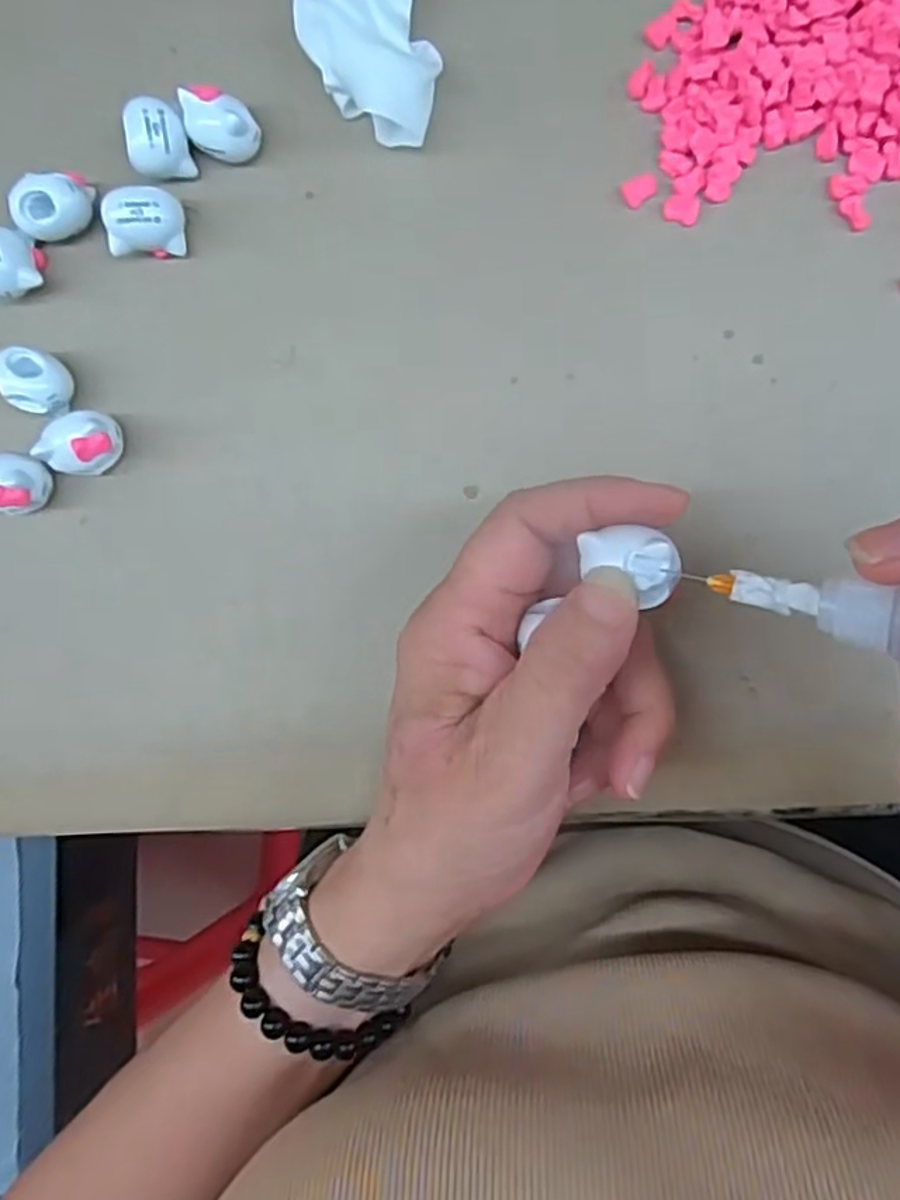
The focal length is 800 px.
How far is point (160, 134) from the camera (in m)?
0.270
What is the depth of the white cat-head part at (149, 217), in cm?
27.7
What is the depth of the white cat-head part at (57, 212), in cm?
27.9
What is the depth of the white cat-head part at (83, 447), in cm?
27.5
